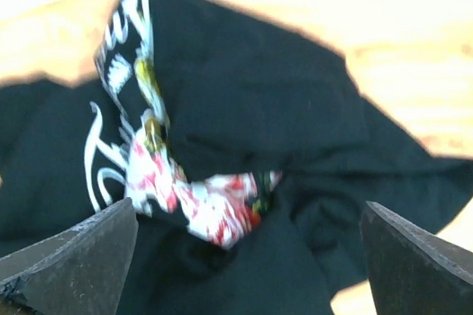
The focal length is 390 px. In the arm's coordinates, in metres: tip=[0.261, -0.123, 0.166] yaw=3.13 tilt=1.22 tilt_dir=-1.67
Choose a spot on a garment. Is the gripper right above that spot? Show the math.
Garment: at (265, 115)
Spot straight below the gripper: (208, 242)
Offset right in the picture ≈ 0.032 m
Offset up in the picture ≈ 0.083 m
Picture right, in the arm's axes = (cos(yaw), sin(yaw)) = (cos(3.13), sin(3.13)) = (-1.000, 0.012)
Picture up, in the arm's axes = (-sin(yaw), cos(yaw)) = (-0.012, -1.000)
Move = offset right × picture right + offset up × picture up = 0.032 × (-1.000, 0.012) + 0.083 × (-0.012, -1.000) = (-0.033, -0.083) m
Goal = tip + move = (0.261, -0.123) + (-0.033, -0.083) = (0.228, -0.206) m
Length of the move = √((-0.033)² + (-0.083)²) = 0.089 m
Lined up (within 0.02 m)? 0.089 ≥ 0.02, so no
